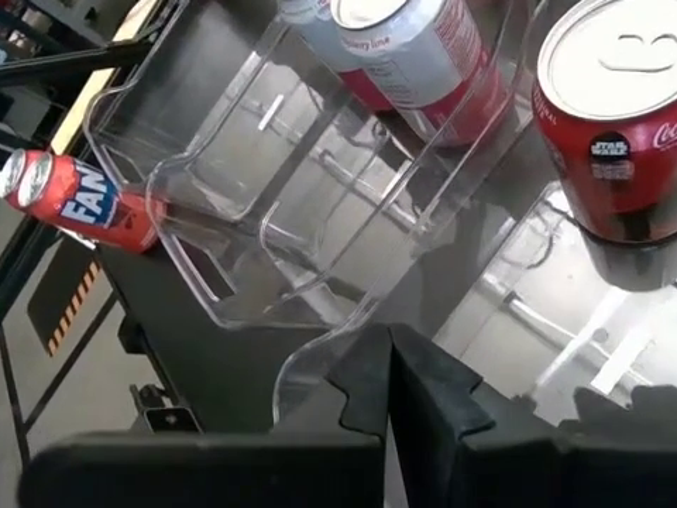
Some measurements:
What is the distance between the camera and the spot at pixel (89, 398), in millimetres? Depth: 1986 mm.
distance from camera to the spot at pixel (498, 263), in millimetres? Estimated at 283 mm.
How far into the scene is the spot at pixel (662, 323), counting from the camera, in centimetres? Roughly 23 cm.
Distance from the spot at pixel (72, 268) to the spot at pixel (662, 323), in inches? Approximately 106 in.
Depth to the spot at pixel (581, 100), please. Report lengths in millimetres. It's 155 mm away.
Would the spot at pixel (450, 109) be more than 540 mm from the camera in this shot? no
